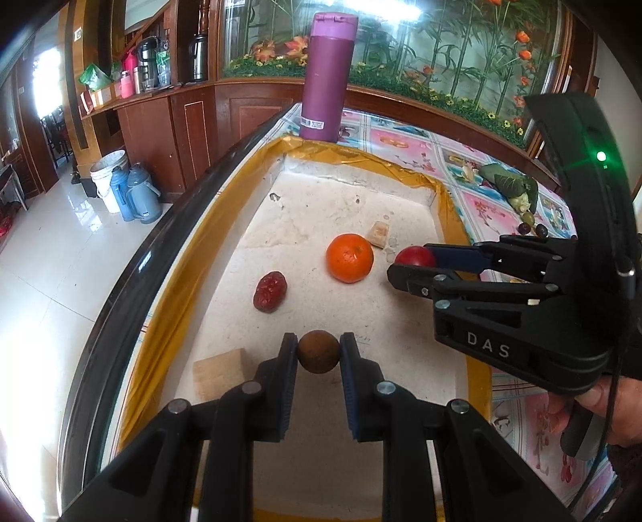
(1) how far away is the surface at (153, 320) from the camera in this shot
Answer in centimeters. Just the number.
Solution: 10.2
(2) Using depth, how far is the surface at (419, 255) from the surface at (174, 165) in centimeters? Just the number.
Solution: 143.8
(3) What's the range from the camera to the surface at (133, 164) in centimeters? Just the number.
Solution: 110.0
(4) How far apart, point to point, are the surface at (273, 282) and the surface at (133, 164) in centimeters? Just the number.
Solution: 162.1
(5) Which is closer: the surface at (174, 165), the surface at (305, 127)?
Solution: surface at (305, 127)
(6) Camera-to-surface at (273, 282) range in centimeters? Just the number.
Solution: 15.9
(7) What's the camera's distance to the surface at (170, 335) in centimeters? Just the number.
Solution: 11.3
(8) Please report the distance between the lens and the surface at (419, 255). Answer in centimeters. Just the number.
Solution: 16.1
